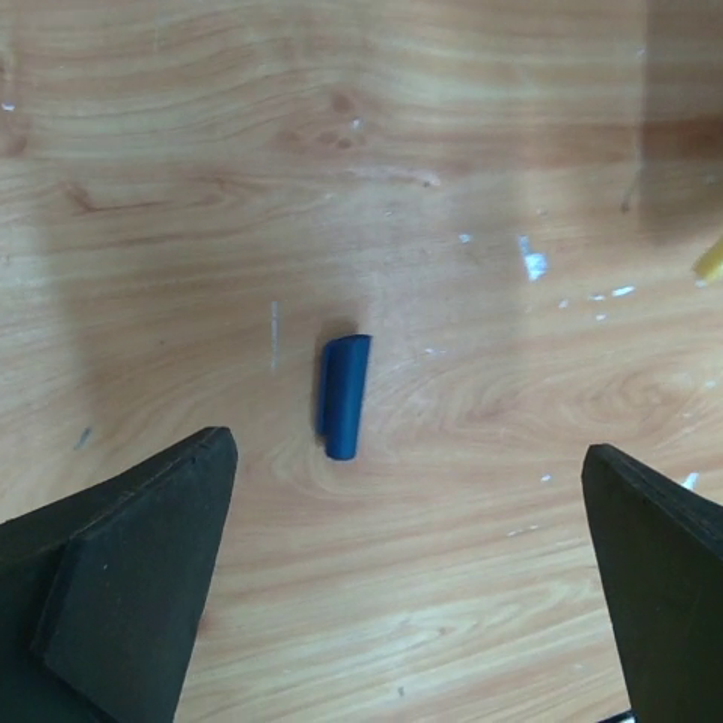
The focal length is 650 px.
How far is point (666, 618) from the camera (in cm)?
9.9
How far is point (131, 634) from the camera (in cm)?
9.7
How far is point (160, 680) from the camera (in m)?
0.109
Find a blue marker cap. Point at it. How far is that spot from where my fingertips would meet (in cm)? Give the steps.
Where the fingertips would meet: pixel (405, 449), depth ≈ 14.9 cm
Blue marker cap: pixel (344, 392), depth ≈ 20.9 cm
Forward = object depth - fingertip depth = 20.9 - 14.9 = 6.0 cm
Right of the fingertips ≈ -2.0 cm
Down from the fingertips ≈ -1.1 cm
Straight-line distance = sqrt(forward^2 + right^2 + down^2) = sqrt(6.0^2 + (-2.0)^2 + (-1.1)^2) = 6.4 cm
